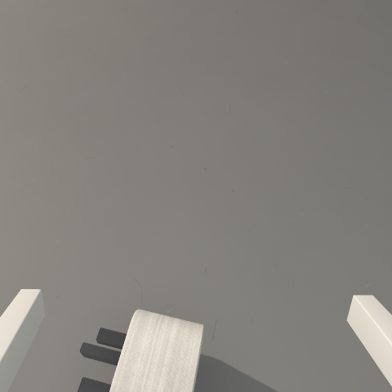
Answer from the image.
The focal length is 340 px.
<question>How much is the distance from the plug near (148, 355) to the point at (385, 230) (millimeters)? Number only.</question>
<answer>174</answer>
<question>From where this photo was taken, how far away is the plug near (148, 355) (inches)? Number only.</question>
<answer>5.1</answer>
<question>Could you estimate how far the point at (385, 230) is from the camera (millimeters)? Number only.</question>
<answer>228</answer>
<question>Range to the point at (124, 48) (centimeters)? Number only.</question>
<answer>34.6</answer>
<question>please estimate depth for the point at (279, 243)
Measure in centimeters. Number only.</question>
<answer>21.6</answer>
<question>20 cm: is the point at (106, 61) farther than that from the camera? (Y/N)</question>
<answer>Y</answer>
